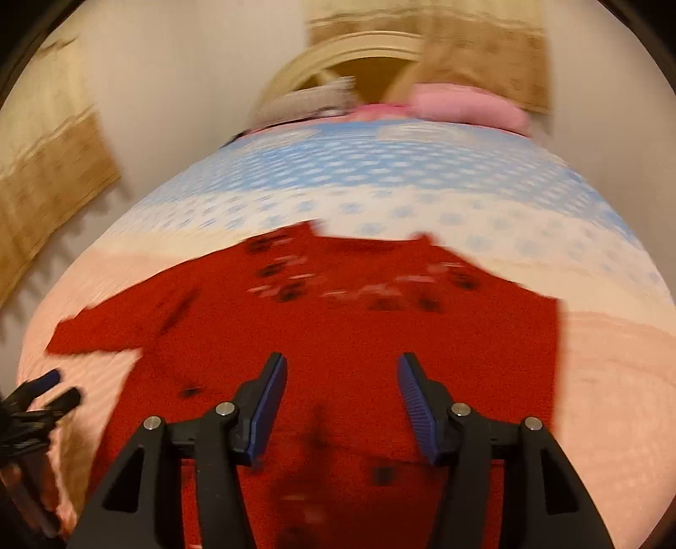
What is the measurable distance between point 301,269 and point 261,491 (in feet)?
0.727

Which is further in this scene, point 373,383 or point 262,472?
point 373,383

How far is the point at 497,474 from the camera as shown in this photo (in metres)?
0.104

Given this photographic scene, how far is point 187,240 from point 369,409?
0.413 meters

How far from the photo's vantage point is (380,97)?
4.204ft

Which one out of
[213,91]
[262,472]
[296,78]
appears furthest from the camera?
[213,91]

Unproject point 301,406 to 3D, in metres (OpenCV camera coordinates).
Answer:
(-0.028, 0.083, 0.171)

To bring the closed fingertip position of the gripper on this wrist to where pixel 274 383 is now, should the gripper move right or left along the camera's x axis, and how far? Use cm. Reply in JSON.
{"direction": "left", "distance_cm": 2.7}

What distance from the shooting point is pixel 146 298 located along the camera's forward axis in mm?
293

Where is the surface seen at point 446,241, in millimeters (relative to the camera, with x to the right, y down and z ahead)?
(130, -60, 297)

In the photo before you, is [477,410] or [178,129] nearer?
[477,410]

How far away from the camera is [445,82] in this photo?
1058mm

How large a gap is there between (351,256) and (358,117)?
3.617 ft

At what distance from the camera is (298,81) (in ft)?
4.322

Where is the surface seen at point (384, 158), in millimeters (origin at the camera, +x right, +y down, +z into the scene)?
(101, -302, 537)

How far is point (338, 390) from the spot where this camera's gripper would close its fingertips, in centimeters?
6.1

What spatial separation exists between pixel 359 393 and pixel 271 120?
5.323 ft

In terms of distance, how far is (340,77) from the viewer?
1.240 m

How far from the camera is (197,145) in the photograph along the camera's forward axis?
1.731m

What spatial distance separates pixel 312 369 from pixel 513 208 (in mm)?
378

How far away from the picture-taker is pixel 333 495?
0.403ft

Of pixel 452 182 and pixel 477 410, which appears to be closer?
pixel 477 410

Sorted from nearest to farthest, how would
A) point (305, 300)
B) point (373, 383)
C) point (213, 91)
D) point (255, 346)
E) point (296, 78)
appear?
point (373, 383) < point (255, 346) < point (305, 300) < point (296, 78) < point (213, 91)

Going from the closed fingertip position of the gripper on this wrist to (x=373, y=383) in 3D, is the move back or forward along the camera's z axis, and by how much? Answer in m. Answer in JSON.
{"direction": "forward", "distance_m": 0.050}

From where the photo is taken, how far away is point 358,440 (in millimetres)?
149

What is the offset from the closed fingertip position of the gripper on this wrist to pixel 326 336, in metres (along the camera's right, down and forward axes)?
(-0.013, 0.002, 0.086)

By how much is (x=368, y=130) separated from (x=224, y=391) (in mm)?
913
